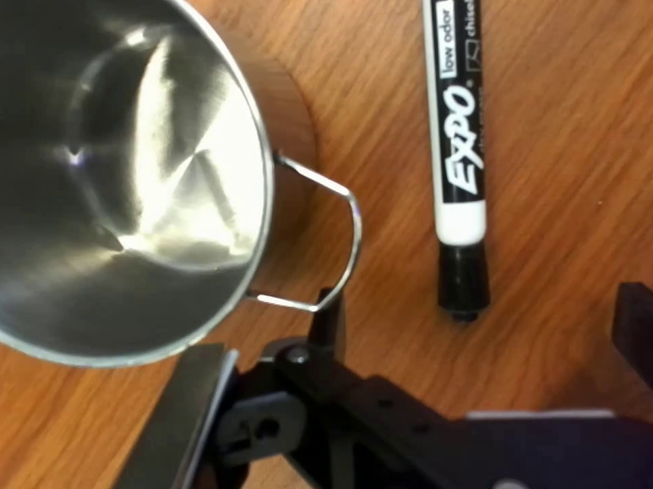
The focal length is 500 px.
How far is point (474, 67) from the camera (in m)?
0.155
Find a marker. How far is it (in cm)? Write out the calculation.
Position in the image: (457, 206)
Edge pixels: (432, 162), (483, 159)
Span in pixels = √((483 - 432)² + (162 - 159)²) = 51 px
Actual span ≈ 1.6 cm
Depth = focal length · actual span / span in pixels = 500 · 1.6 / 51 = 15.7 cm
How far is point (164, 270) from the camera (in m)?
0.189
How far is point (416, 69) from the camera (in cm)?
16.8
